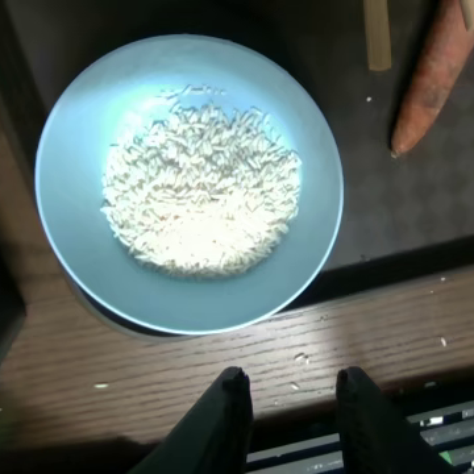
From this photo, how wide is the light-blue bowl at pixel <167, 63>? Roughly 11.8 centimeters.
Give me the range from the camera to the carrot at pixel <450, 41>. Roughly 18.5 centimeters.
Depth reading at the light-blue bowl at pixel <167, 63>? Roughly 17.3 centimeters.
